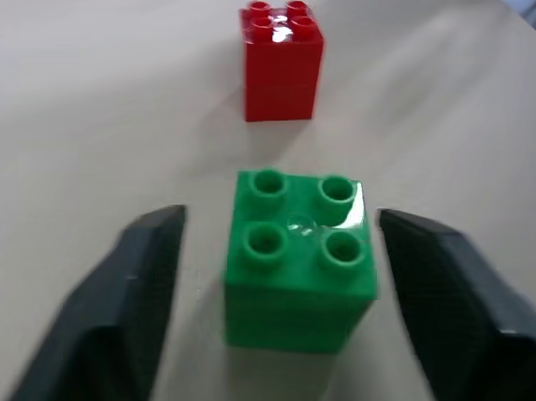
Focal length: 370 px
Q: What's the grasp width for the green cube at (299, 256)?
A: 3.2cm.
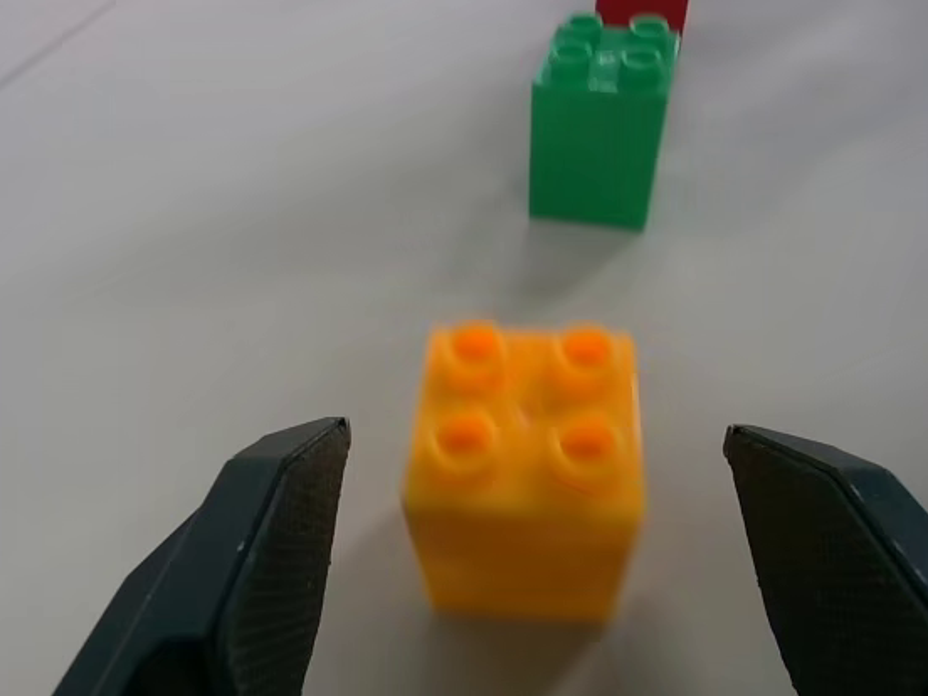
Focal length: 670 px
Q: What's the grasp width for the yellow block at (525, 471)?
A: 2.9cm.
